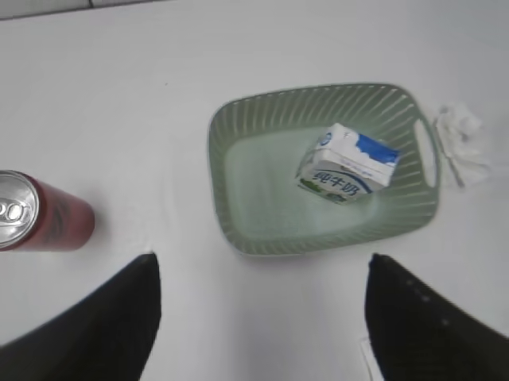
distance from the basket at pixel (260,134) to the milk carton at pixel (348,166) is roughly 139 mm
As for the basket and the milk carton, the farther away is the basket.
